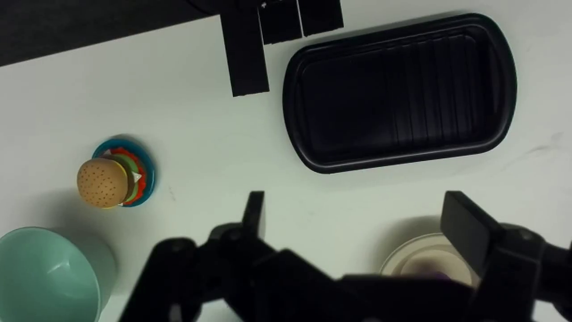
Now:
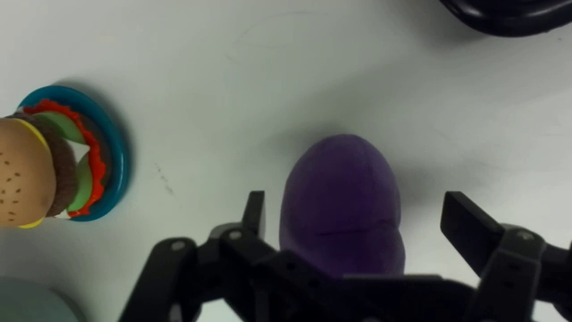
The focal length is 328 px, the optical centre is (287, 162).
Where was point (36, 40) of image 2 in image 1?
[115, 112]
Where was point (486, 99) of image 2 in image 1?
[315, 186]
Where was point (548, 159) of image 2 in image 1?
[334, 214]
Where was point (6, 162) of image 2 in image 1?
[111, 182]
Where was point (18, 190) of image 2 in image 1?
[113, 194]
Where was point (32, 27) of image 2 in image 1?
[114, 106]
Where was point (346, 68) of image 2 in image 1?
[264, 162]
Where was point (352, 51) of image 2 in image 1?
[267, 156]
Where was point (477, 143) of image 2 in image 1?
[310, 203]
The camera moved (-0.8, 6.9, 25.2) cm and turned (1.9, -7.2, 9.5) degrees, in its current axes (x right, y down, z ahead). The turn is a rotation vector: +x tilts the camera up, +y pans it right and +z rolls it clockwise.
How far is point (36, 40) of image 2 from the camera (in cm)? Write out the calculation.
In image 1: (115, 112)
Lens distortion: small
With the camera's turn undone = (115, 112) rotated by (-1.9, 7.2, -9.5) degrees = (160, 150)
Disparity in x = 160 - 36 = 124 px
Pixels from centre = 160 - 287 = -127 px
Depth = (focal length · move right - pixels from centre · move ahead) / disparity = (328 · (-0.8) - (-127) · 25.2) / 124 = (-262.4 - (-3200.4)) / 124 = 2938 / 124 = 23.7 cm
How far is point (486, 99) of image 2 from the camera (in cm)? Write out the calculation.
In image 1: (315, 186)
Lens distortion: small
With the camera's turn undone = (315, 186) rotated by (-1.9, 7.2, -9.5) degrees = (362, 189)
Disparity in x = 362 - 486 = -124 px
Pixels from centre = 362 - 287 = 75 px
Depth = (focal length · move right - pixels from centre · move ahead) / disparity = (328 · (-0.8) - 75 · 25.2) / (-124) = (-262.4 - 1890) / (-124) = -2152.4 / (-124) = 17.4 cm
